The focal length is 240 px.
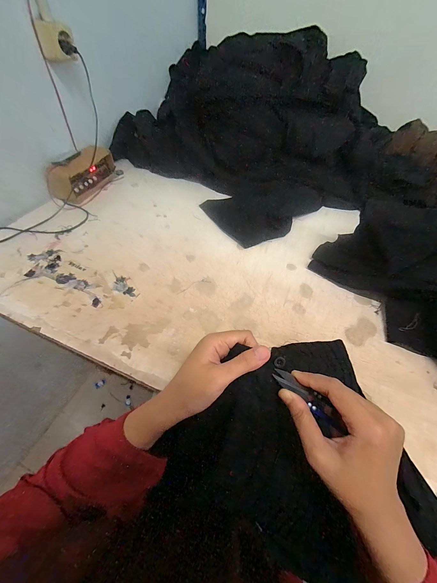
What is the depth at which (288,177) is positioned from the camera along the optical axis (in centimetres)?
70.0

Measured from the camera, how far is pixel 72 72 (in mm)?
567

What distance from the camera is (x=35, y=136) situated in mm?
593

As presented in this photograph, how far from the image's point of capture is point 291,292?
0.498m

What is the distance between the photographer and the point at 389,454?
0.601 ft

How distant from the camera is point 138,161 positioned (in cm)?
78.2

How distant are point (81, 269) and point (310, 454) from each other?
52.0cm

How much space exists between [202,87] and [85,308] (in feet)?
2.488

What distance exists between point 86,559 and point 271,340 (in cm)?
34.4

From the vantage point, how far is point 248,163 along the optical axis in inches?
27.64

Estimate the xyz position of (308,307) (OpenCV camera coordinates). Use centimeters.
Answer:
(18.3, 3.1, 47.8)

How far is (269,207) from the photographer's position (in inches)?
26.47

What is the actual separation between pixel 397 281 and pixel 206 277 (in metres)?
0.379

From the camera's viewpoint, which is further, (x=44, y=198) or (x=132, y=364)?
(x=44, y=198)

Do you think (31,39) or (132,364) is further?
(31,39)

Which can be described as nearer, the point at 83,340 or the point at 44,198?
the point at 83,340

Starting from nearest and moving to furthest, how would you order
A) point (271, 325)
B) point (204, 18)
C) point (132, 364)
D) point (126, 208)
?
1. point (132, 364)
2. point (271, 325)
3. point (126, 208)
4. point (204, 18)

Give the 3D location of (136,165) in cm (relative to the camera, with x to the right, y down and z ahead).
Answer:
(-27.0, -41.5, 78.0)

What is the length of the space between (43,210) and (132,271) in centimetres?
33.2

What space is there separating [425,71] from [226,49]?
695 millimetres

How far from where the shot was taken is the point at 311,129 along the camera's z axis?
2.329 feet

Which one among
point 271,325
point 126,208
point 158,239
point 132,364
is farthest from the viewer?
point 126,208

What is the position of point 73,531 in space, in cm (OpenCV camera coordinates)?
(-13.9, 23.0, 22.7)
